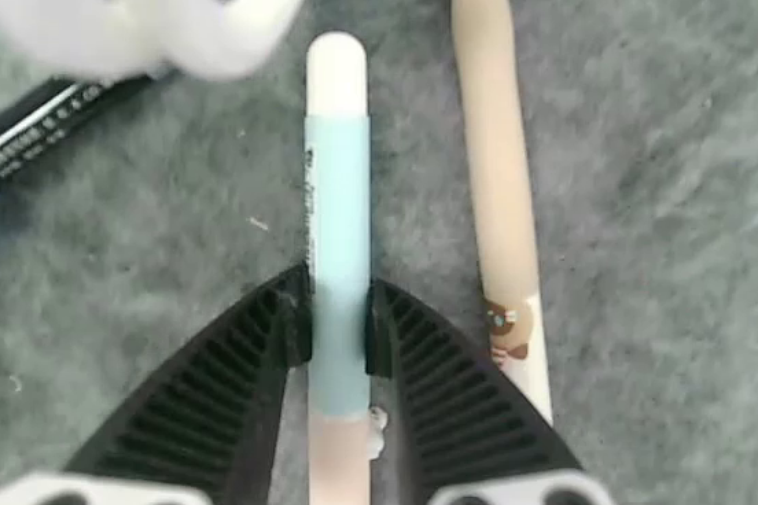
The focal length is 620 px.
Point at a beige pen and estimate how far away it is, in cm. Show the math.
Position in the image: (497, 168)
Edges: (470, 181), (527, 175)
Size in pixels = sqrt((527 - 470)^2 + (181 - 175)^2) = 57 px
Real size: about 1.1 cm
Distance = focal length * real size / size in pixels = 620 * 1.1 / 57 = 12.0 cm
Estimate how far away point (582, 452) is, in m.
0.132
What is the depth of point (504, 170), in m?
0.116
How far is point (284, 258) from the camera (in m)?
0.122
